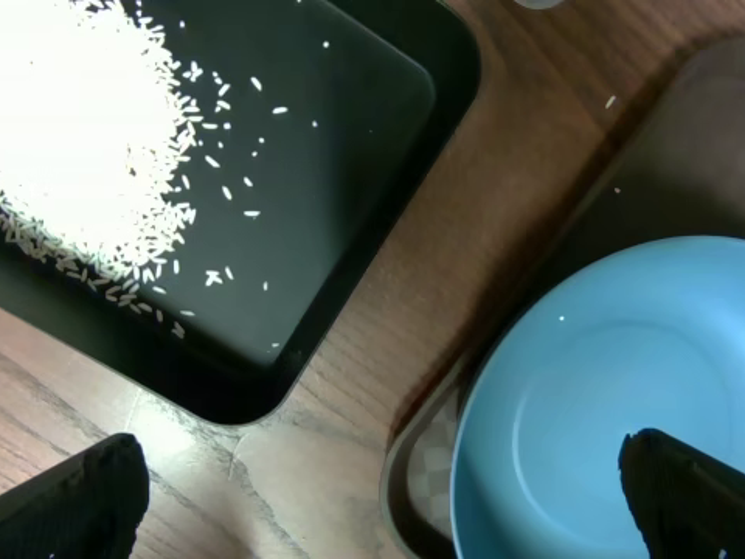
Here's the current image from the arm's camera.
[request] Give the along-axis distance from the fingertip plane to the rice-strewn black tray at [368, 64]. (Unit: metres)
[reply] 0.18m
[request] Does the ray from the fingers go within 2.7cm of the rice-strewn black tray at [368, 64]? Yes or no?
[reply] no
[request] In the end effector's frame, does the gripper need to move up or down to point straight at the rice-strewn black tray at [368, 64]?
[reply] up
